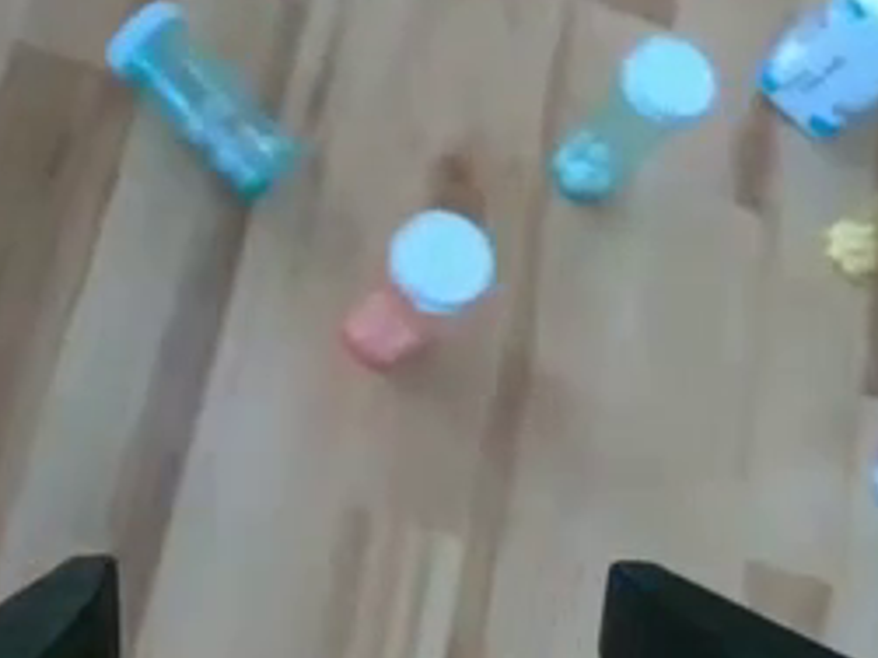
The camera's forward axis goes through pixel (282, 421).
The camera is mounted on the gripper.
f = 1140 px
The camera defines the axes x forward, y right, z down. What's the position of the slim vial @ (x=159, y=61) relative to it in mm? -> (349, -38, -111)
